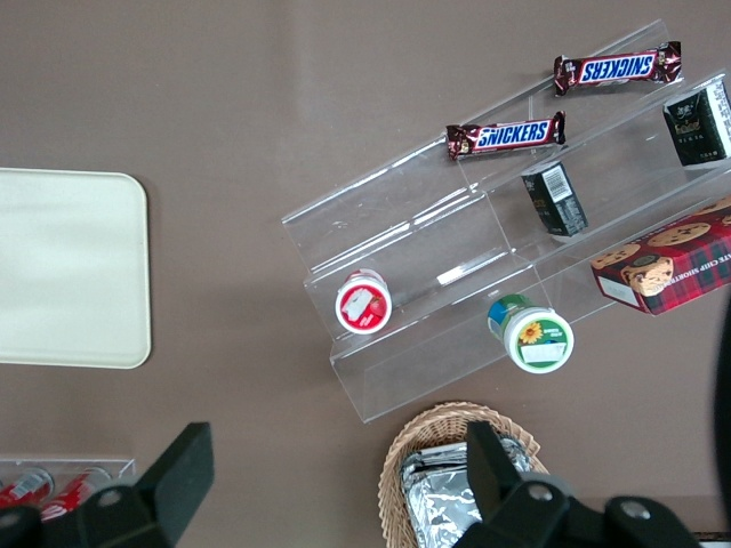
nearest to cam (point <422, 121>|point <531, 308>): point <531, 308>
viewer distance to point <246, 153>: 55.9 cm
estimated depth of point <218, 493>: 63.9 cm
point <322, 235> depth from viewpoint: 57.1 cm
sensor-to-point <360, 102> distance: 54.7 cm
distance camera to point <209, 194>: 56.8 cm
